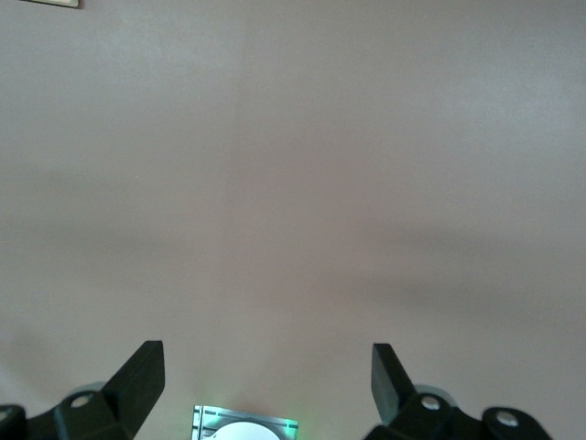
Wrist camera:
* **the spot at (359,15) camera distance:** 18.6 in
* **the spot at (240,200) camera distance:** 21.6 in
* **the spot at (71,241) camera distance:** 22.9 in
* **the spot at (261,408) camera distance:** 25.9 in
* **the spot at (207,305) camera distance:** 23.7 in
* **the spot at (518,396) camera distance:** 24.6 in
